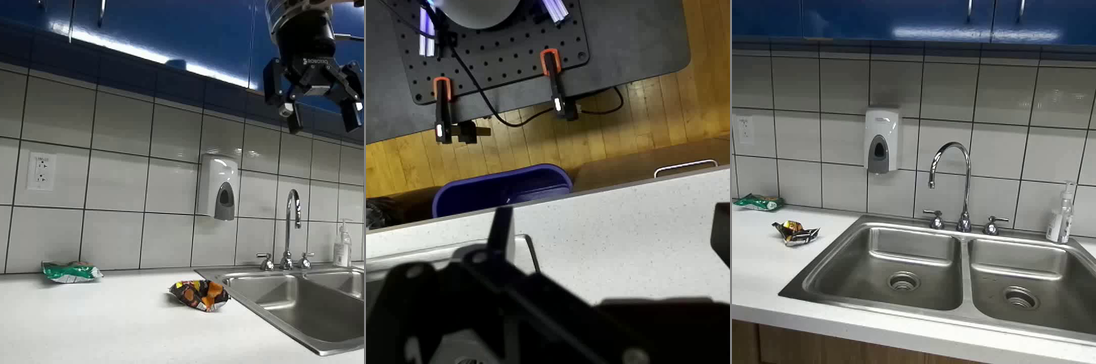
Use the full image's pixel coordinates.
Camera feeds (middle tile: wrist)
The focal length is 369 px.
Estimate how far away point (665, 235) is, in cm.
53.2
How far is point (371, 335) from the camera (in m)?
0.08
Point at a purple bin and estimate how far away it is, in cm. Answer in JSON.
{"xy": [475, 196], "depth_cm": 109.3}
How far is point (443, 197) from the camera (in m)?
0.97
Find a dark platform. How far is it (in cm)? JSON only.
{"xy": [647, 55], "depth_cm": 56.8}
